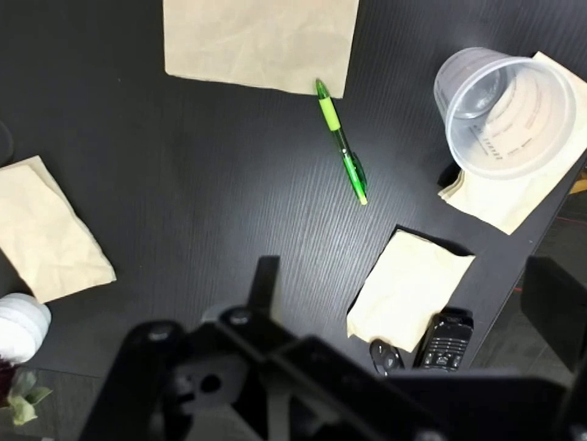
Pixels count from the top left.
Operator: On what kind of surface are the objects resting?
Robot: The objects are resting on a black tabletop with a fine wood-grain texture.
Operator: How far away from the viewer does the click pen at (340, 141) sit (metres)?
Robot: 0.447
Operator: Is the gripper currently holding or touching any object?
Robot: The gripper does not appear to be holding anything.
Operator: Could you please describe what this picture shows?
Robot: The picture shows a green pen, several tan napkins, a clear plastic container lying on its side and a black device with buttons on a dark surface, with black gripper parts in the foreground.
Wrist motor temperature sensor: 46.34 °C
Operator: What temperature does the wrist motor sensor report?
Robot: It reports 46.34 °C.
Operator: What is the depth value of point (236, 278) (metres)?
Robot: 0.551
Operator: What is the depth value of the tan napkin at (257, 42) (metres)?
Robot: 0.409
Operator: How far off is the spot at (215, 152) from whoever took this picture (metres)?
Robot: 0.467
